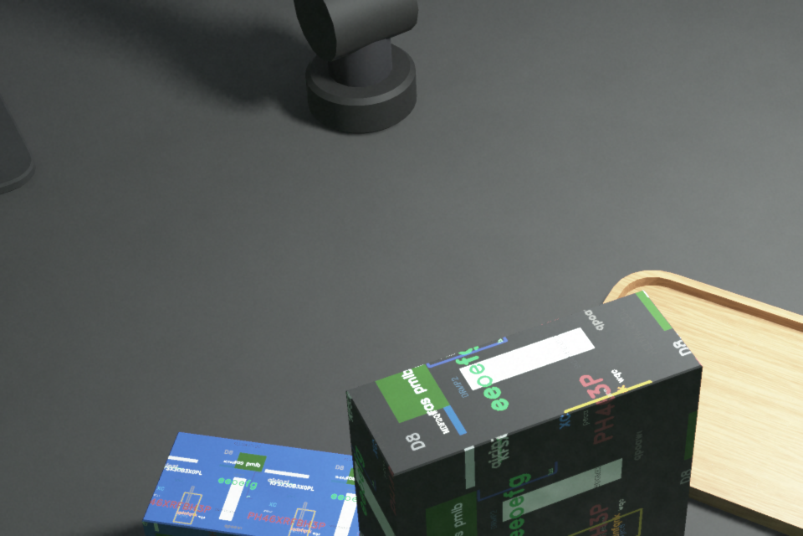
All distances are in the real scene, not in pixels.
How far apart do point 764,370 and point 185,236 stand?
43.7 cm

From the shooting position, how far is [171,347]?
1.207 metres

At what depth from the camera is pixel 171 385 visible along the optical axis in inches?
46.44

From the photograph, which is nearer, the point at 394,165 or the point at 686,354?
the point at 686,354

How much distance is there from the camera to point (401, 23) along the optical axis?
1.330m

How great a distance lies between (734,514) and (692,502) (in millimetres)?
27

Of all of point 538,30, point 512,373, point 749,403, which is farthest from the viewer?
point 538,30

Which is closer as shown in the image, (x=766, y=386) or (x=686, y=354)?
(x=686, y=354)

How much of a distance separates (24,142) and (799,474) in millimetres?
657

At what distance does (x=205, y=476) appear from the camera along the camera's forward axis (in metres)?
1.021

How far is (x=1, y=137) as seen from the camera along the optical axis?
1.373 metres

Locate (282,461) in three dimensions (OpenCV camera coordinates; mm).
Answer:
(-71, 115, 1028)

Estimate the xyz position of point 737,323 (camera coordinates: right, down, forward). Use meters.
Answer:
(0.233, 0.039, 1.196)

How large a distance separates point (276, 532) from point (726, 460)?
305 millimetres

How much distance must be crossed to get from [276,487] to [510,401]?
8.21 inches

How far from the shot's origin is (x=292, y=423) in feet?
3.772

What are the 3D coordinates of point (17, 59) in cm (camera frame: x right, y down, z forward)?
(-32.7, -17.8, 146.7)

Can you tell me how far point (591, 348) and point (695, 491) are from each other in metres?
0.238

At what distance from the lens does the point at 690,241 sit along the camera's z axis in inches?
49.75

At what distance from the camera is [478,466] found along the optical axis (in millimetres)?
850

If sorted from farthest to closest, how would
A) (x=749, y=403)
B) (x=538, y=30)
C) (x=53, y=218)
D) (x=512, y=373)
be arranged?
(x=538, y=30) > (x=53, y=218) > (x=749, y=403) > (x=512, y=373)

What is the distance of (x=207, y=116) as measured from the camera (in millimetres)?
1397
